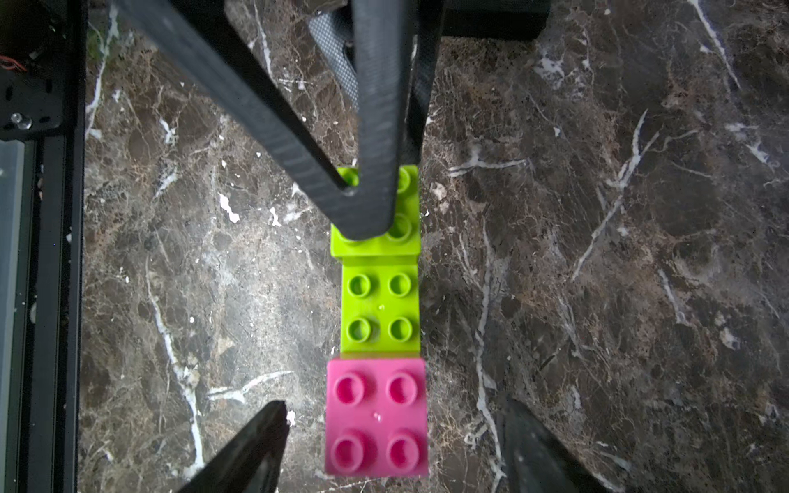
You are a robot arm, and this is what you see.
Q1. What's the left-right and up-down distance between where the gripper is pointing and the pink brick at [376, 403]?
A1. 0.5 cm left; 1.3 cm up

